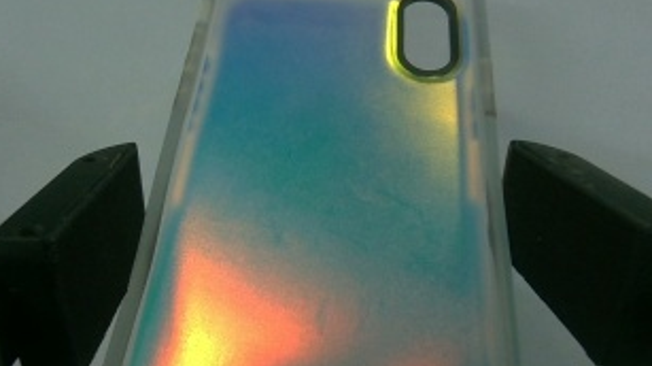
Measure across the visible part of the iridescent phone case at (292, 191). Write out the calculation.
Physical size ≈ 6.5 cm
Edges: (151, 191), (498, 191)
Size in the image = 498 − 151 = 347 px
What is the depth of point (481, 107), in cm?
9.4
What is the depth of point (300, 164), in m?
0.090
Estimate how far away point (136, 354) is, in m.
0.076
